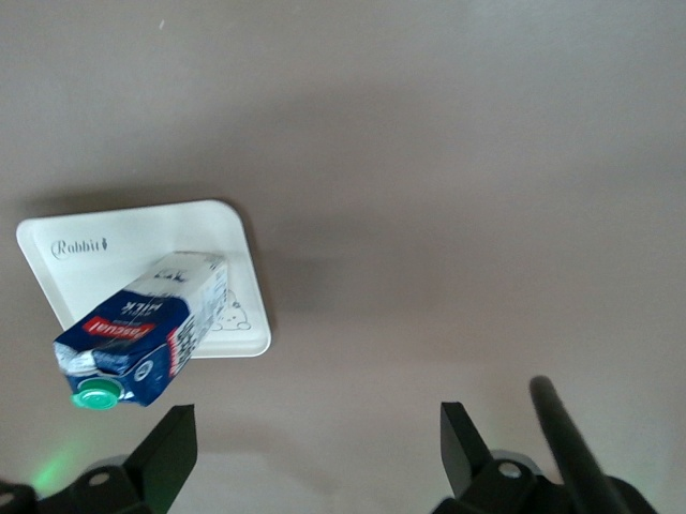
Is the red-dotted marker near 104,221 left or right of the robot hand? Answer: no red-dotted marker visible
How far from the camera would you say the milk is? [centimeters] A rough figure will do. Just the number. Answer: 36
